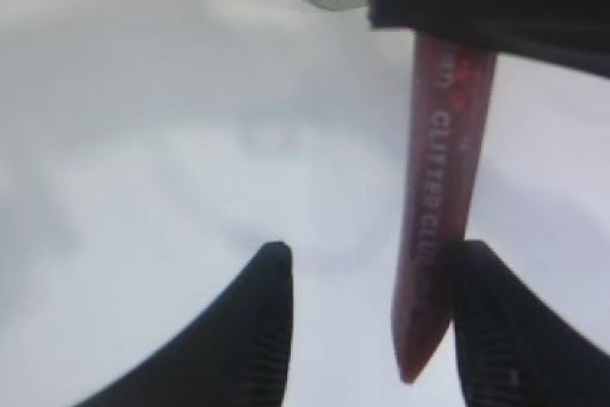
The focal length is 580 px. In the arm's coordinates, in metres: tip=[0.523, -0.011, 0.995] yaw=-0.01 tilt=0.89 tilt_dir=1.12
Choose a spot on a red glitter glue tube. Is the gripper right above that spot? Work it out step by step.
Red glitter glue tube: pixel (440, 220)
Where the gripper would land: (156, 345)
Error right in the picture: about 0.006 m
Error up in the picture: about 0.010 m
Picture right, in the arm's axes = (cos(yaw), sin(yaw)) = (cos(-0.01), sin(-0.01)) = (1.000, -0.010)
Picture up, in the arm's axes = (-sin(yaw), cos(yaw)) = (0.010, 1.000)
Move = error right * picture right + error up * picture up = 0.006 * (1.000, -0.010) + 0.010 * (0.010, 1.000) = (0.006, 0.010) m
New position = tip + move = (0.523, -0.011) + (0.006, 0.010) = (0.529, -0.001) m
Distance to move = sqrt(0.006^2 + 0.010^2) = 0.012 m
Lined up (within 0.02 m)? 0.012 < 0.02, so yes
